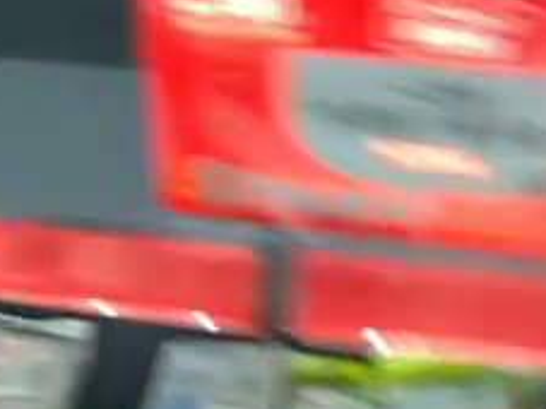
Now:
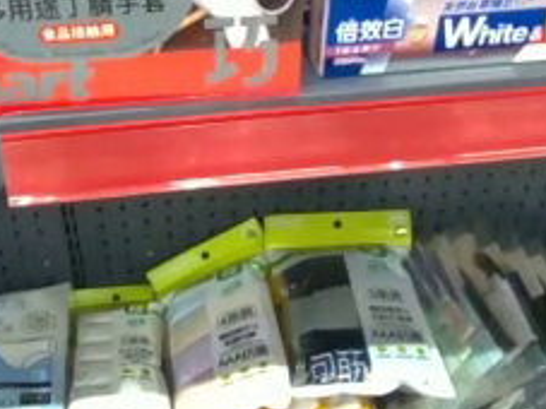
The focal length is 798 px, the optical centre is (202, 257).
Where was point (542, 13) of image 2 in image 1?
out of view
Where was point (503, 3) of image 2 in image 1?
out of view
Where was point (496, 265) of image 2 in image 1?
out of view
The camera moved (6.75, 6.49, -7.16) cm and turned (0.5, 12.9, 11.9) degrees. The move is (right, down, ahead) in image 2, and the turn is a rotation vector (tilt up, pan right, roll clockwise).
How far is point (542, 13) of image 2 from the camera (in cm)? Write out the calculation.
In image 1: out of view, so can't triangulate
Estimated depth ~ 43.6 cm
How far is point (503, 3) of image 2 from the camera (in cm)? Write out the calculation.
In image 1: out of view, so can't triangulate
Estimated depth ~ 42.9 cm
